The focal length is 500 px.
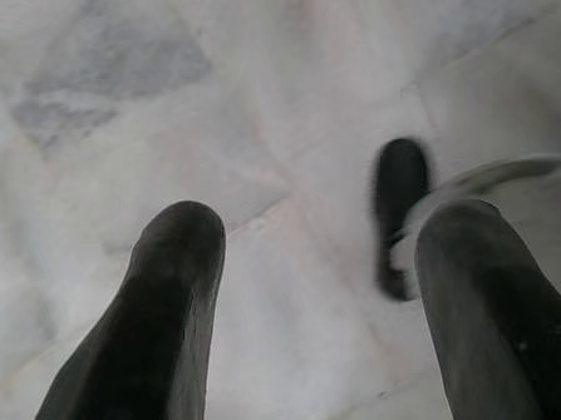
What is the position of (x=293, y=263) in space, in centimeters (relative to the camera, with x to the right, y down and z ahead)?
(1.5, 6.6, 61.3)

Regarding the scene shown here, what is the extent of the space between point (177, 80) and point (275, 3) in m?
0.143

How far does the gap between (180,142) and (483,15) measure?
1.231 ft

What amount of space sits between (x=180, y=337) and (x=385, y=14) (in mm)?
569

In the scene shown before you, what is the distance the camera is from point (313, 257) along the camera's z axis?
2.003ft

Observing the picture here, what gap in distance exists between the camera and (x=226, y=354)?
627 millimetres

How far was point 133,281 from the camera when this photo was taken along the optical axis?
74mm

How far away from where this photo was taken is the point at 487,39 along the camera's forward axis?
56.2 cm

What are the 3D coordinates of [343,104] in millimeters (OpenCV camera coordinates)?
(71, -119, 575)

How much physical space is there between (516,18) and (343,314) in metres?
0.391

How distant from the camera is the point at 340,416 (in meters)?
0.618

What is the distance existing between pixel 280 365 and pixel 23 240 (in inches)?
14.13

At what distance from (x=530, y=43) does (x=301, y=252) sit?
0.350 meters

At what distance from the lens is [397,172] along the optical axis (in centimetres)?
57.8

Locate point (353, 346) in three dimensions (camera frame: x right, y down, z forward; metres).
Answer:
(0.089, 0.168, 0.614)

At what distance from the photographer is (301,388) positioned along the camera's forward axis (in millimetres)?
620

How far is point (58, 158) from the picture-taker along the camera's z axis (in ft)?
2.032

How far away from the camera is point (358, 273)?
603mm
